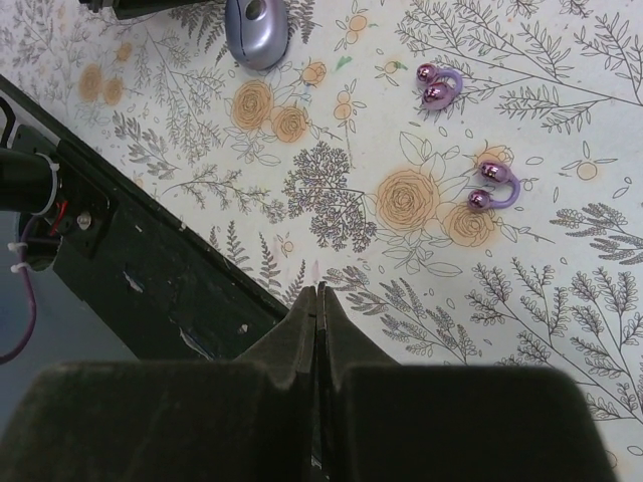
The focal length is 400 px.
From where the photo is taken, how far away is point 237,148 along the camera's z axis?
0.313 meters

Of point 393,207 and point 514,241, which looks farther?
point 393,207

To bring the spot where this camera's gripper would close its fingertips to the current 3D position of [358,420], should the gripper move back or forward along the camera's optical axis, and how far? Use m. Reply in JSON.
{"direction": "back", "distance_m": 0.117}

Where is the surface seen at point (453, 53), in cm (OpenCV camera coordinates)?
(8.0, -11.7, 23.9)

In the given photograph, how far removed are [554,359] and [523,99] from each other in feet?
0.475

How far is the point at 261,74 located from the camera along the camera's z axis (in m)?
0.304

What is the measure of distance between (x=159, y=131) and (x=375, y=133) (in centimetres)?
20.7

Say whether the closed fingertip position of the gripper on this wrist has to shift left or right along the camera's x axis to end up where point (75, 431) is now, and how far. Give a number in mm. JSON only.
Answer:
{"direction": "left", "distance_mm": 18}

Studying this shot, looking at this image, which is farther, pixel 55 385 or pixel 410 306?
pixel 410 306

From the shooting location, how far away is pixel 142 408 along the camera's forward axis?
0.106 ft

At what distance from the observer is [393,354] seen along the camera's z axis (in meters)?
0.251

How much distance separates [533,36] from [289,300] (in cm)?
22.3

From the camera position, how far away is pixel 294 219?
0.942 ft

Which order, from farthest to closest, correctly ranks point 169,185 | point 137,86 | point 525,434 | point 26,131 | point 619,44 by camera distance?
point 26,131, point 137,86, point 169,185, point 619,44, point 525,434

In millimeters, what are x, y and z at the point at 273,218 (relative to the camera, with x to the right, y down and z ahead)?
(-36, -20, 296)

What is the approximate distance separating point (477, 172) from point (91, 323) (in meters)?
0.380

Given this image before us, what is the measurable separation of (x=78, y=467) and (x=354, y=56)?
0.932 ft

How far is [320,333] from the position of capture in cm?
9.8

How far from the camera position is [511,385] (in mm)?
33

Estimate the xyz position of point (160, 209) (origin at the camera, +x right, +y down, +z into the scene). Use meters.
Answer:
(-0.146, -0.033, 0.355)

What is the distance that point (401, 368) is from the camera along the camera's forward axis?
3.5cm

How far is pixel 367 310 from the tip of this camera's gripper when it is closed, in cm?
11.8

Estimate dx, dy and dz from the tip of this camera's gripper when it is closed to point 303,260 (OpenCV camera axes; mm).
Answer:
(-11, -8, 133)

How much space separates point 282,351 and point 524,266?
0.180m

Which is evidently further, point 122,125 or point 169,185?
point 122,125

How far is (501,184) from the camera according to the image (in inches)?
8.80

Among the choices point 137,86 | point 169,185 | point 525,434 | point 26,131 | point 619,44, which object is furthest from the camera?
point 26,131
